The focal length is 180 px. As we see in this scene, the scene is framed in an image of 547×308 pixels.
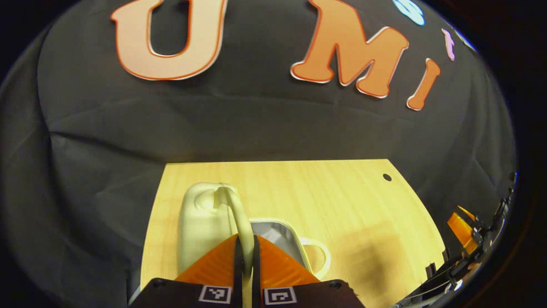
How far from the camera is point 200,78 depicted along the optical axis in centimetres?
35.1

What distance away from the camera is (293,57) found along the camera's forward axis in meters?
0.369

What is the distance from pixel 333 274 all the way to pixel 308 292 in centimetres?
45.5

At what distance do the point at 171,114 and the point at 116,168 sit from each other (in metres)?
0.323

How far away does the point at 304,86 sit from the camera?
1.444 feet

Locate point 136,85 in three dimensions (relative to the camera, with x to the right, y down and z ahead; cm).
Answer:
(-31.5, -19.7, 29.5)

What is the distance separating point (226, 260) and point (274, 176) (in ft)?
1.869

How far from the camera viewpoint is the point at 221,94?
0.398 meters

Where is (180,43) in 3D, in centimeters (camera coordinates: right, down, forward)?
(-18.3, -27.2, 26.6)

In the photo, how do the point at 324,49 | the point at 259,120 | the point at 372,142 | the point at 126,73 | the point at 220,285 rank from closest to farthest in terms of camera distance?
1. the point at 220,285
2. the point at 126,73
3. the point at 324,49
4. the point at 259,120
5. the point at 372,142

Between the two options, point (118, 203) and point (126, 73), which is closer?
point (126, 73)

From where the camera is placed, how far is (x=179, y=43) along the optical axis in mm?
264

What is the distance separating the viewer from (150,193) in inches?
22.10

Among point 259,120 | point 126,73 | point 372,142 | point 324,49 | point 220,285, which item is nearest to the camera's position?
point 220,285

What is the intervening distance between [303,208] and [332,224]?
0.388 feet

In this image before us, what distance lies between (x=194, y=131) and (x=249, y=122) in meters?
0.160

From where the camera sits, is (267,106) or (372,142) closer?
(267,106)

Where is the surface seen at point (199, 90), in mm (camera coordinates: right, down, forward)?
(-172, -177, 371)

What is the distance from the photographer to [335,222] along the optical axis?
1.740 ft

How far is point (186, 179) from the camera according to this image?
22.39 inches

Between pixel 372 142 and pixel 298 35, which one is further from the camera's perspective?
pixel 372 142

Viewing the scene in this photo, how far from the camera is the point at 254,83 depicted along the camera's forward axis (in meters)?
0.401

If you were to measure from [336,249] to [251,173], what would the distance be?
42.5 centimetres
